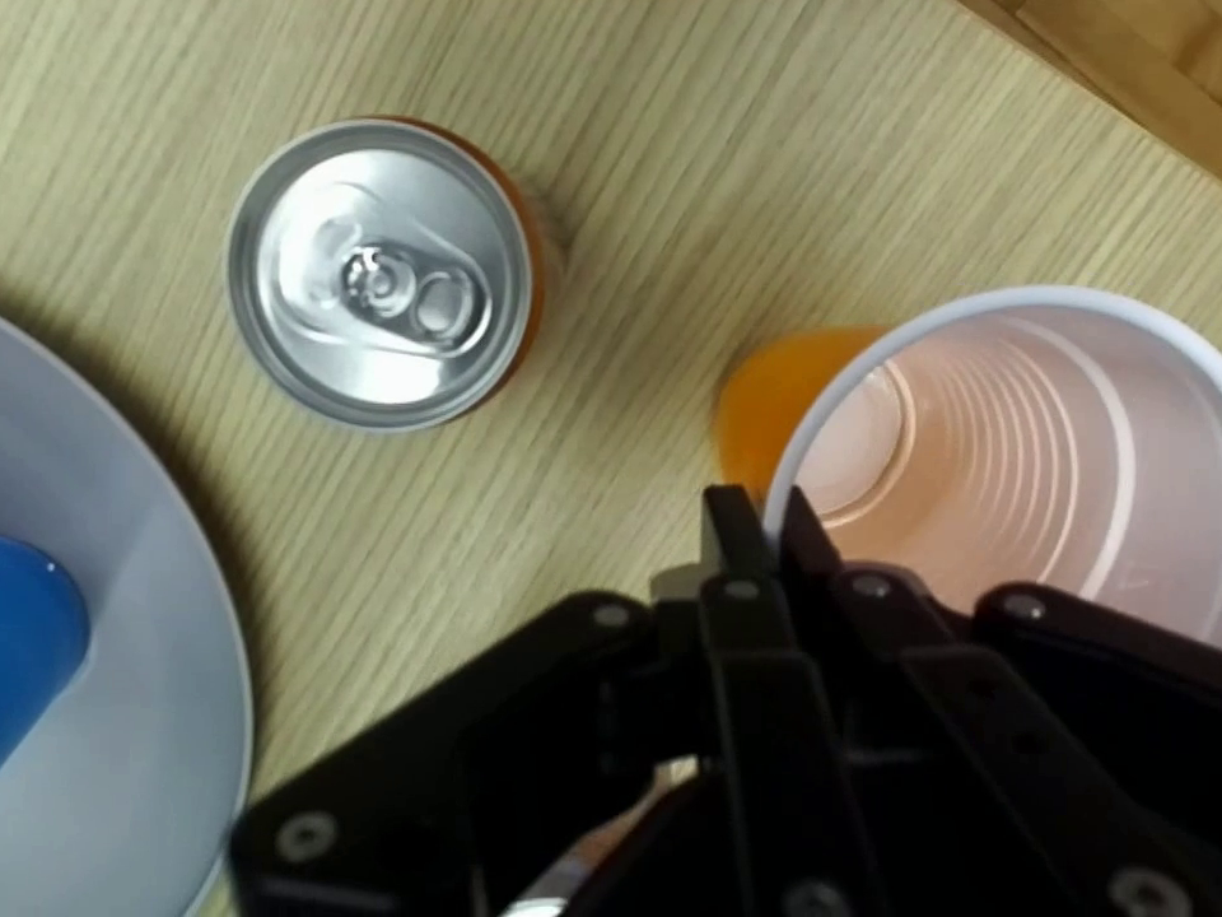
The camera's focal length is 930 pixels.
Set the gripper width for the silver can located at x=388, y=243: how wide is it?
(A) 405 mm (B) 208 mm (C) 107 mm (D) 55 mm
(D) 55 mm
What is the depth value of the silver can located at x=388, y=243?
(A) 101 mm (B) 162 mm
(B) 162 mm
